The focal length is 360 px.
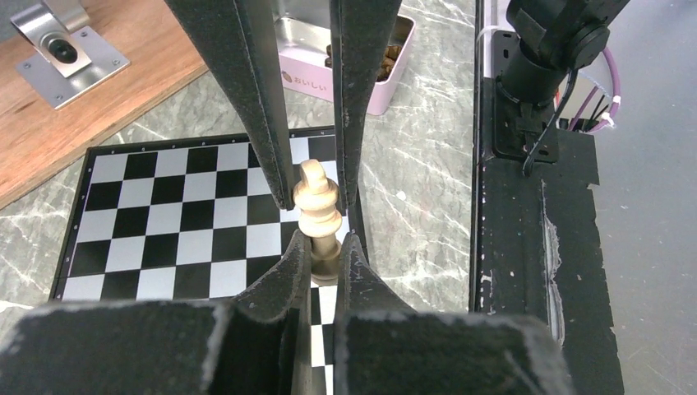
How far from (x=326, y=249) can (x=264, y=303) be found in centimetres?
4.5

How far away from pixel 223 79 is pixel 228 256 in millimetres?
259

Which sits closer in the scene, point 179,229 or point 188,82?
point 179,229

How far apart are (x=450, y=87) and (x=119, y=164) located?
38.3 centimetres

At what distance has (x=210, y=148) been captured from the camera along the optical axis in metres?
0.37

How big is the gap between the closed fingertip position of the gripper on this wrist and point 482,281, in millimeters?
230

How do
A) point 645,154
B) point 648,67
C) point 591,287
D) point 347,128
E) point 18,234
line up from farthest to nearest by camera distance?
point 648,67 > point 645,154 > point 18,234 > point 591,287 > point 347,128

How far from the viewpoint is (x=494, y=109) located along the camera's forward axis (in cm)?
40.9

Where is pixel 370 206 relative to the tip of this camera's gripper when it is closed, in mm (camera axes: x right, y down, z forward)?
(29, -10, 214)

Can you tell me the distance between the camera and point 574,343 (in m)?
0.30

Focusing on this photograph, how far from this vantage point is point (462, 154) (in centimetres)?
39.3

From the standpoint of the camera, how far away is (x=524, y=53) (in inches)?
14.51

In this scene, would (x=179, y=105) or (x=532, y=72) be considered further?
(x=179, y=105)

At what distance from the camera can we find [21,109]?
398 mm

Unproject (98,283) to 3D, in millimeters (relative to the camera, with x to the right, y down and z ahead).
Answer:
(-220, 74, 310)

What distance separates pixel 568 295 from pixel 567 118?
213 mm

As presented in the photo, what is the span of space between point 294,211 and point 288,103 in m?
0.15

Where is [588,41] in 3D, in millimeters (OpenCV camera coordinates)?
(208, -136, 303)

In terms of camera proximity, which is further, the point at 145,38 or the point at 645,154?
the point at 145,38

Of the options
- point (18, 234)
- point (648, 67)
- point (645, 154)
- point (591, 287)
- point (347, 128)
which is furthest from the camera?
point (648, 67)

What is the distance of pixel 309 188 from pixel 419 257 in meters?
0.24

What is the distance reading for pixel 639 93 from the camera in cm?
42.9

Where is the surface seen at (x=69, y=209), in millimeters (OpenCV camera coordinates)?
(-285, 10, 359)

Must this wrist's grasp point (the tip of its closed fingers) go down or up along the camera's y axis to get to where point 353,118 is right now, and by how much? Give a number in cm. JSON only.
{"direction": "up", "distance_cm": 4.0}

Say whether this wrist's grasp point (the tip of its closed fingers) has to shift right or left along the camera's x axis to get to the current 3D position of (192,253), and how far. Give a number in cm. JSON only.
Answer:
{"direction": "left", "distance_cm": 13.5}

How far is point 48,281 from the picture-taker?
12.84 inches

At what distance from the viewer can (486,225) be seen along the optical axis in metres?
0.35
